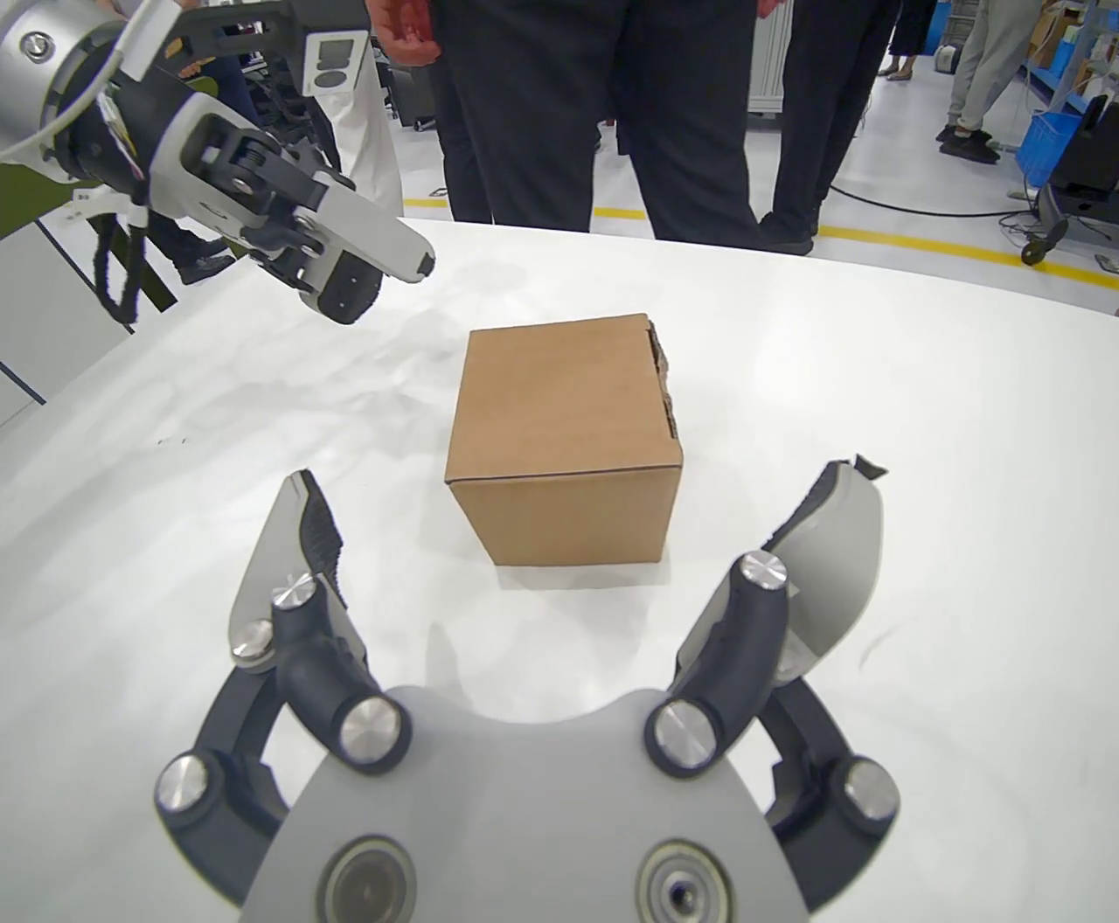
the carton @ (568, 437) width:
8.2 cm
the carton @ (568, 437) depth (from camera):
15.0 cm
